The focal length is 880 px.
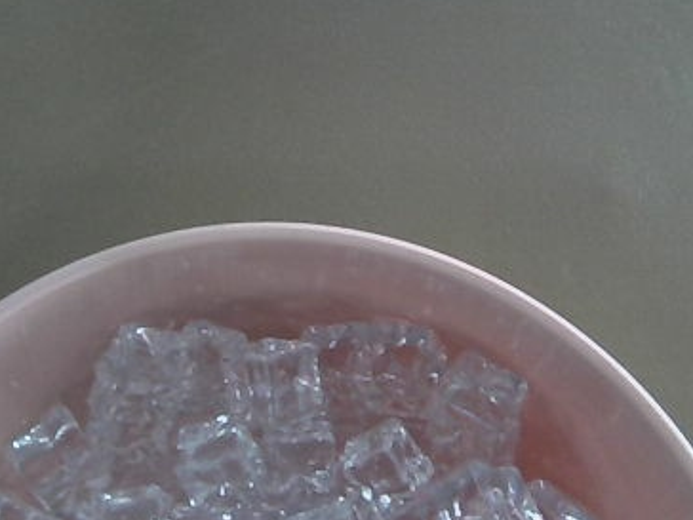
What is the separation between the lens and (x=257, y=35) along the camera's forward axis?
0.284m

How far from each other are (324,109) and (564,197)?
0.081 metres

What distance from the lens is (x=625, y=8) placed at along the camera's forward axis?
282 mm

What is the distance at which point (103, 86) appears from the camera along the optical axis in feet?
0.932

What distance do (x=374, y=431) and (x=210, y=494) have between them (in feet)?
0.152

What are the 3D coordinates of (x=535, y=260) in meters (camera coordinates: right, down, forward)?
(0.060, 0.000, 0.279)

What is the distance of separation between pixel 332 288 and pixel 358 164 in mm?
78

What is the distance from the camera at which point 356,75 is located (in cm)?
28.3

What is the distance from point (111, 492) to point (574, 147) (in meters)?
0.172

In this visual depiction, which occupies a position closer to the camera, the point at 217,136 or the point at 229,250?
the point at 229,250

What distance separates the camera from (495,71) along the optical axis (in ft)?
0.924

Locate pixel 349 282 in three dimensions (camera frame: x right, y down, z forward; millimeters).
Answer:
(1, 5, 206)

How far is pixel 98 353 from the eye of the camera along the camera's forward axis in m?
0.225

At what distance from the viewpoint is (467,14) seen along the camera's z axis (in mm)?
283

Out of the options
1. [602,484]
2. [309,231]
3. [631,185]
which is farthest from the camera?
[631,185]

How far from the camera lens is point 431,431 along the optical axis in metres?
0.231

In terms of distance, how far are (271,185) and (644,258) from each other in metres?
0.120

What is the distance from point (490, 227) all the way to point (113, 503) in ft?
0.452

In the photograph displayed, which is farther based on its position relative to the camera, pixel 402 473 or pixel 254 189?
pixel 254 189

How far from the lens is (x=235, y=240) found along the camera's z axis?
0.179 meters

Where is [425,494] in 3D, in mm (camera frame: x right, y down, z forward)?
(20, 59, 227)

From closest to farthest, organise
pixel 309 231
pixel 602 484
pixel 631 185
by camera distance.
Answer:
pixel 309 231 → pixel 602 484 → pixel 631 185

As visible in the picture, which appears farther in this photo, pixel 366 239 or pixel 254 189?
pixel 254 189
